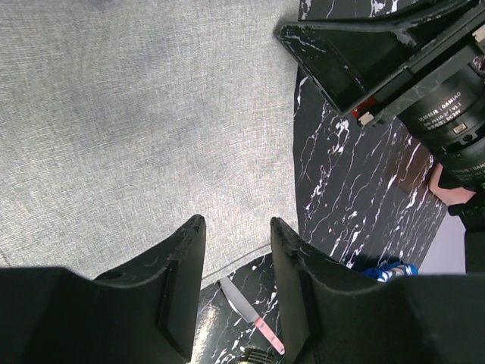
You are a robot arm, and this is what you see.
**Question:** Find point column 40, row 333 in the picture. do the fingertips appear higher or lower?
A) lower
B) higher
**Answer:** B) higher

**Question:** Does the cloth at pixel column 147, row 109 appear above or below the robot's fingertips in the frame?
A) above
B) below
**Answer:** A) above

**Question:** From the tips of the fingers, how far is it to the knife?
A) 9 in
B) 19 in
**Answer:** A) 9 in

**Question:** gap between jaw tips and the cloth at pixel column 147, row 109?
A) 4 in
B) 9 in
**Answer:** A) 4 in

